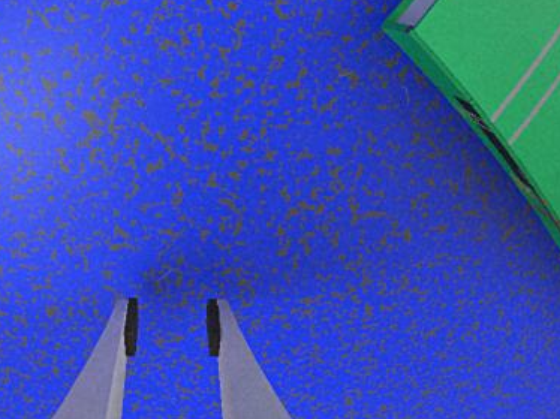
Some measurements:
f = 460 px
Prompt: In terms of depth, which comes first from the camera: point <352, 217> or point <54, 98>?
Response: point <54, 98>

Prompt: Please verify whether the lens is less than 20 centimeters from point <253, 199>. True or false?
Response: true

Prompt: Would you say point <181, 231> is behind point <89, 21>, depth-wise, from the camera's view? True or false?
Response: true

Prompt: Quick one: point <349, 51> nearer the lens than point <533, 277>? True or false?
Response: true

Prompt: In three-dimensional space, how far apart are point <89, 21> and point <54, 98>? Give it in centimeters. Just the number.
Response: 2.0

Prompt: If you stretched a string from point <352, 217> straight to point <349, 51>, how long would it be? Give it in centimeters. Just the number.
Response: 4.3

